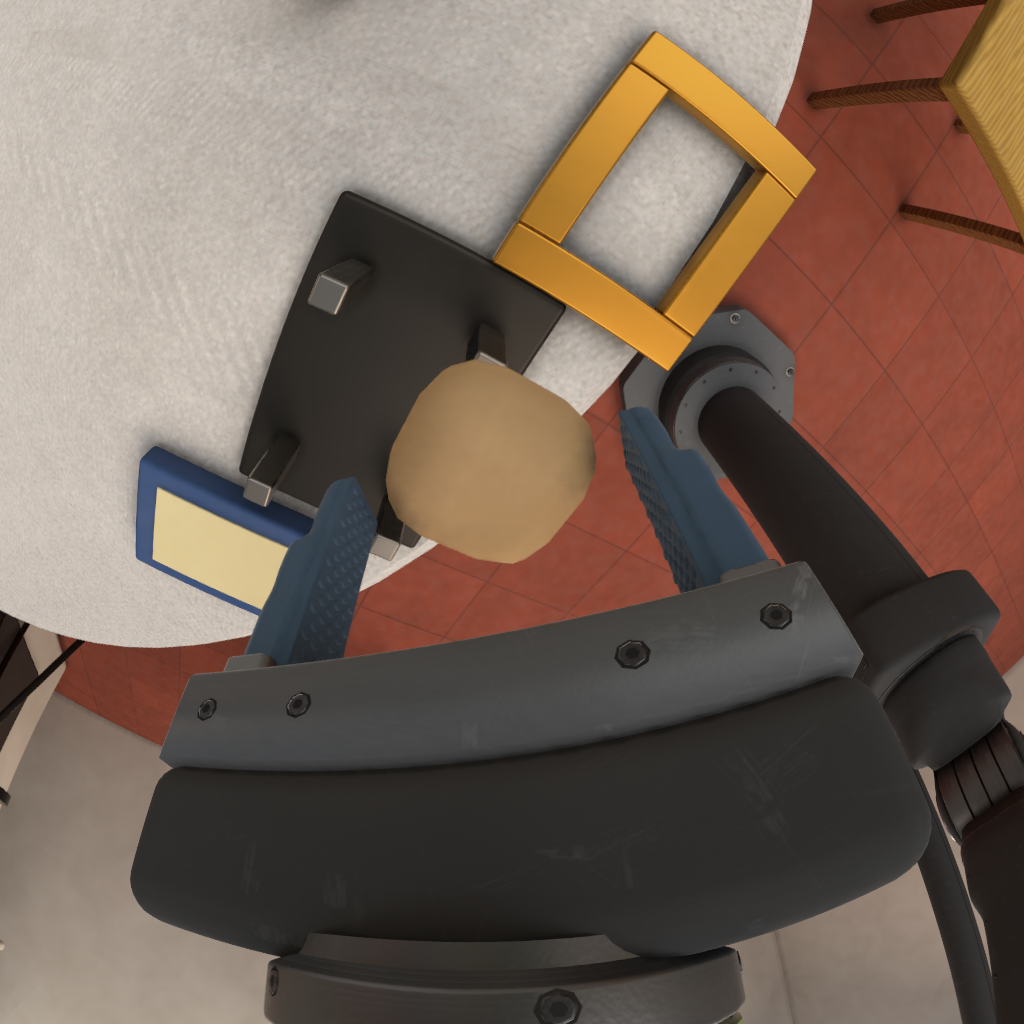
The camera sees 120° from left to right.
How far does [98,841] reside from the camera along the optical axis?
5.182 ft

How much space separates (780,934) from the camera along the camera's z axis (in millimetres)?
3154

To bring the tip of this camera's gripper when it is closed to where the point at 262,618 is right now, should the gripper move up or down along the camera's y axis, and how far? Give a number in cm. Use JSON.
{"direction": "down", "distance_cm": 3.9}

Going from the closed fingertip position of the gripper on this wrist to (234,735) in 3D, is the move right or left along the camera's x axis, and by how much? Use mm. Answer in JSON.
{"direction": "left", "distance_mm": 37}

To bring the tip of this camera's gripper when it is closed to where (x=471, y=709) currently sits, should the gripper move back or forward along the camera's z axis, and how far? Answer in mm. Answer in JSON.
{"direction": "back", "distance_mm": 93}

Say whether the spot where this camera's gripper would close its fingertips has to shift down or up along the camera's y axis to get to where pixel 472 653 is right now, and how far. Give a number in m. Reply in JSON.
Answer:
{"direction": "down", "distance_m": 0.034}

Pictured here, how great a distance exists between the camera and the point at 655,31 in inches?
6.04

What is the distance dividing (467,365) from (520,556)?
6.1 cm

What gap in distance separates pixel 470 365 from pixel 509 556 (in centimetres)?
6.0

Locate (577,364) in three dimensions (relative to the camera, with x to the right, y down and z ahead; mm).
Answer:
(39, -88, 281)

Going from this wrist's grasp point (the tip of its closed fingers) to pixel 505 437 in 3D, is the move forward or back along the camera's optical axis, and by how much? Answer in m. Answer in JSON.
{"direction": "back", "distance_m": 0.026}

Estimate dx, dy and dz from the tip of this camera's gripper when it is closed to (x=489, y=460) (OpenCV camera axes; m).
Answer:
(0.001, 0.000, -0.024)

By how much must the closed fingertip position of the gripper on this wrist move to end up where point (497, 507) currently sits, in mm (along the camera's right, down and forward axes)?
(3, 12, -16)

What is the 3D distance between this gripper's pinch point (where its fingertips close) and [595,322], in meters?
0.14

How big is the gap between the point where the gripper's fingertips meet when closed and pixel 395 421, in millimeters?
154

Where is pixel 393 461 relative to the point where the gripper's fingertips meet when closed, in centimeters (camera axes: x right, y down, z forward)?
(-2.8, -0.2, -1.0)

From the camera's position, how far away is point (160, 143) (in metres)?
0.17

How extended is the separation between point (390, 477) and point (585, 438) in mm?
60

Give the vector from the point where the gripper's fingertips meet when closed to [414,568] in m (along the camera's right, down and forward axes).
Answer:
(-0.279, 0.179, 1.258)

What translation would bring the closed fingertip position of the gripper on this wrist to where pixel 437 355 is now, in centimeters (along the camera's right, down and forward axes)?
(-3.5, -7.5, 11.1)
